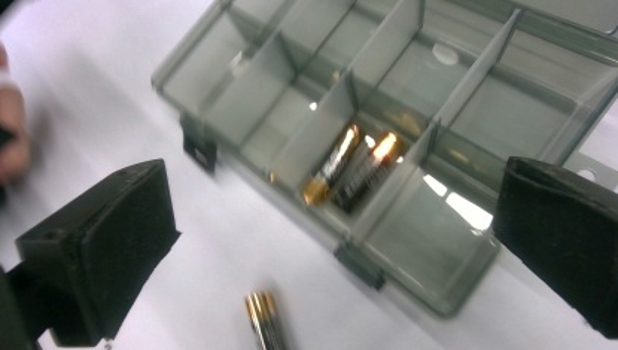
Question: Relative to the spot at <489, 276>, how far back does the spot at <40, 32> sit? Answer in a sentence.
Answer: The spot at <40, 32> is 14.4 cm farther back.

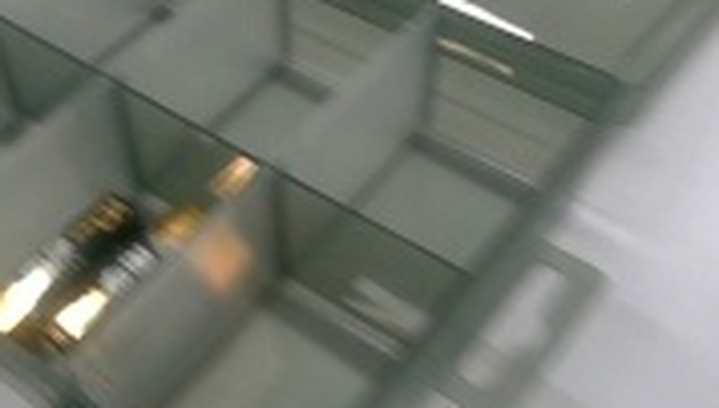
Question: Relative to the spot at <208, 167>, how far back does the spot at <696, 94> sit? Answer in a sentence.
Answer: The spot at <696, 94> is 6.1 cm farther back.

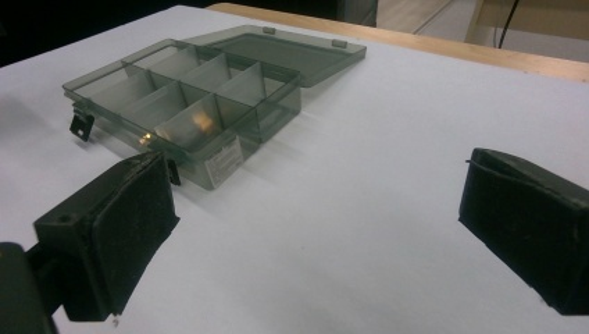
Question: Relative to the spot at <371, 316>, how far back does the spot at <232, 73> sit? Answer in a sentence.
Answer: The spot at <232, 73> is 17.4 cm farther back.

